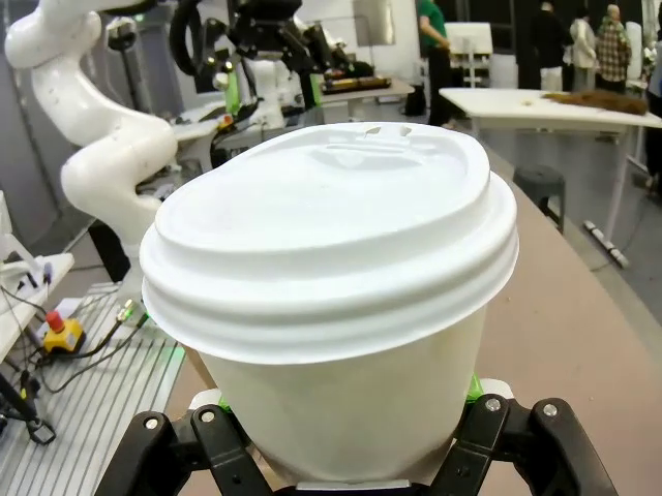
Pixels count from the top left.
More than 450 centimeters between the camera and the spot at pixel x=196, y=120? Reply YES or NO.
NO
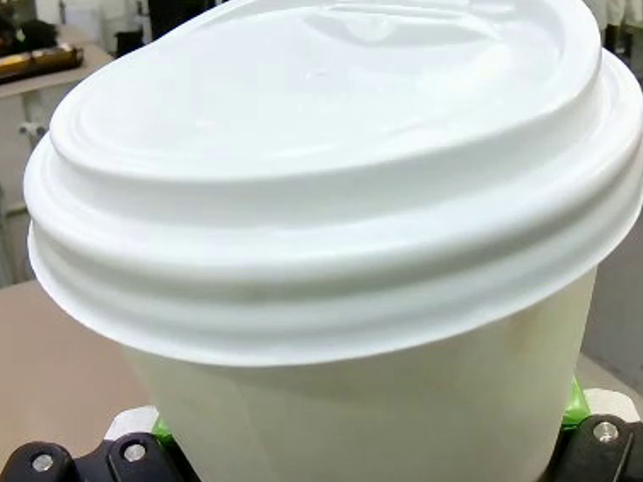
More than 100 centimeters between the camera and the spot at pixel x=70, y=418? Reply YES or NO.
NO
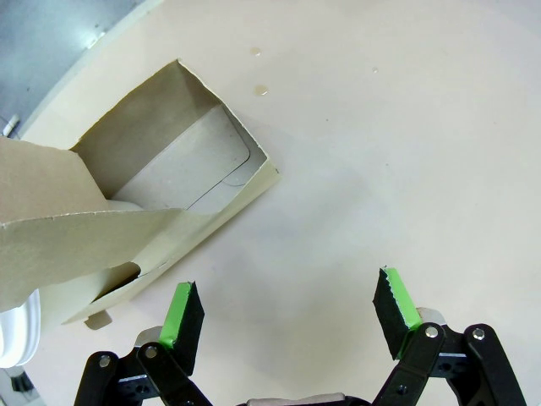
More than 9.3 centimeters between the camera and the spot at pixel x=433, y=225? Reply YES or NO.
YES
